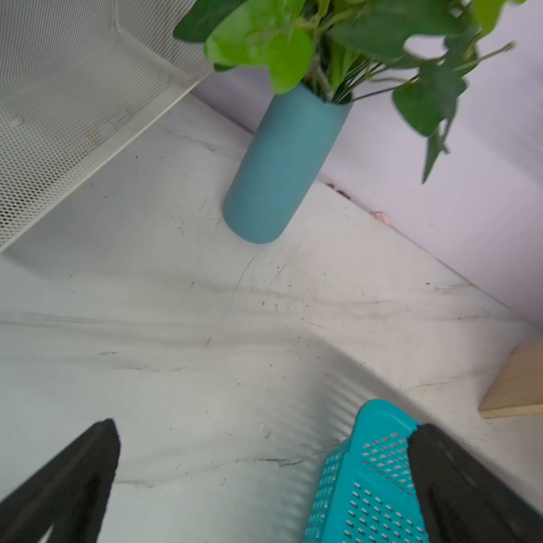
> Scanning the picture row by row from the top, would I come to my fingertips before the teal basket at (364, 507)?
Yes.
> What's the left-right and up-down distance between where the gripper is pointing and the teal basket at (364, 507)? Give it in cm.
Move the gripper 10.8 cm to the right and 29.2 cm down.
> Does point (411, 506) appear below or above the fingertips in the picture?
In the picture, point (411, 506) is below the fingertips.
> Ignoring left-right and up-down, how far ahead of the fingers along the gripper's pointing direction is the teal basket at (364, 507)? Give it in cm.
It's 12.9 cm.
